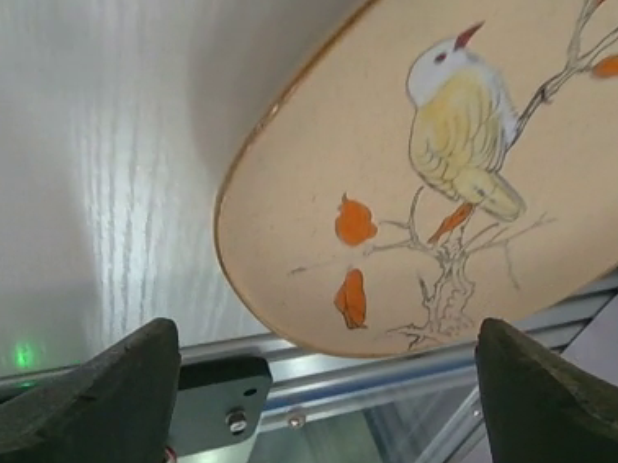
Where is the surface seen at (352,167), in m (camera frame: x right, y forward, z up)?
(0.014, 0.200, 0.020)

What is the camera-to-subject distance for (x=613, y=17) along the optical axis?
0.190 m

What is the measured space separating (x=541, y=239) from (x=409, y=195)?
3.21 inches

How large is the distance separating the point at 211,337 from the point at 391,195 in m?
0.100

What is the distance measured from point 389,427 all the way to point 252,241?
0.869 ft

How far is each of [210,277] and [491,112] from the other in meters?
0.113

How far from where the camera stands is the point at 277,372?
0.999 ft

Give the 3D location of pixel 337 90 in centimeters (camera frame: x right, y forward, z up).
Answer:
(0.8, 17.0, 3.7)

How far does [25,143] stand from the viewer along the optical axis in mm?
166

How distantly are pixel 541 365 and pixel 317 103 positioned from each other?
0.304ft

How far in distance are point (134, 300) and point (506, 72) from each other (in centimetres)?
14.6

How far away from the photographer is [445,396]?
40.3cm

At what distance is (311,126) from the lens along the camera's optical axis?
0.176 metres

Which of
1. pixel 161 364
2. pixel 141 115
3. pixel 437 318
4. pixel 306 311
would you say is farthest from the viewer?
pixel 437 318

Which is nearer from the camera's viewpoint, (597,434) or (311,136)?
(597,434)

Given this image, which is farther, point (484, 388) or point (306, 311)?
point (306, 311)

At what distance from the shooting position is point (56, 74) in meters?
0.155

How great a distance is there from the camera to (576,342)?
1.286 ft

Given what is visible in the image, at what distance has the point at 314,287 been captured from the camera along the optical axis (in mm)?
232

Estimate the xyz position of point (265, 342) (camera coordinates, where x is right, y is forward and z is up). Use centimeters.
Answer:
(-1.9, 28.3, -4.9)

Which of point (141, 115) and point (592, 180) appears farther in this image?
point (592, 180)

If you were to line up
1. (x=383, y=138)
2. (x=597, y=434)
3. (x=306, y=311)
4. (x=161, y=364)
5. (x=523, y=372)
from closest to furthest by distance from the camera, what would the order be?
(x=597, y=434)
(x=523, y=372)
(x=161, y=364)
(x=383, y=138)
(x=306, y=311)

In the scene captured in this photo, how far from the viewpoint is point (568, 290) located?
0.930ft
